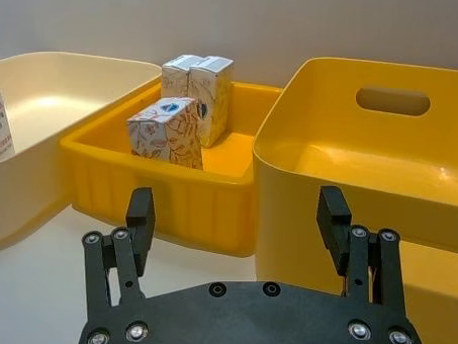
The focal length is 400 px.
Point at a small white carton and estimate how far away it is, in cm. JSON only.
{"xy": [211, 75], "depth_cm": 45.5}
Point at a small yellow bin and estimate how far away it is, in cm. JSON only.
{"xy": [204, 206], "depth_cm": 31.3}
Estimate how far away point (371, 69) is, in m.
0.461
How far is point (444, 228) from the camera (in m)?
0.196
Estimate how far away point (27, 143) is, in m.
0.504
